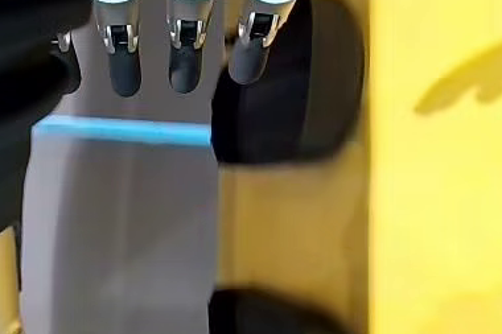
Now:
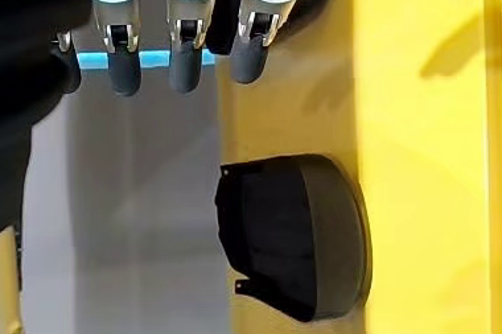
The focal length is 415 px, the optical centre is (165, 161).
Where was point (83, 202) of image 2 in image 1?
[72, 274]
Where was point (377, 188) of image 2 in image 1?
out of view
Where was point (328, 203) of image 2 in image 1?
out of view
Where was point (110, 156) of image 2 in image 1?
[104, 229]
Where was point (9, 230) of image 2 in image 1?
on the gripper
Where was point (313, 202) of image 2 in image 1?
out of view
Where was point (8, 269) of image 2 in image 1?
on the gripper
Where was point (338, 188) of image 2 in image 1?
out of view
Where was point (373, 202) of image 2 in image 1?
out of view
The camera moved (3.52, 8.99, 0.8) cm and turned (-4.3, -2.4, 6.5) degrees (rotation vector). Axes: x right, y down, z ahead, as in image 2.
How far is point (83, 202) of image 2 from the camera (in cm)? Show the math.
Match in image 1: (72, 274)
Lens distortion: small
With the camera's turn undone = (72, 274) rotated by (4.3, 2.4, -6.5) degrees = (103, 249)
Shift in y = 249 - 202 = 47 px
Pixels from centre = 249 - 161 = 88 px
Depth = (focal length * move down - pixels from centre * move ahead) / shift = (415 * 8.99 - 88 * 0.8) / 47 = (3730.85 - 70.4) / 47 = 3660.45 / 47 = 77.9 cm
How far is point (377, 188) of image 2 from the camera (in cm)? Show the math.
Match in image 1: out of view, so can't triangulate
Depth by eye ~ 27.4 cm
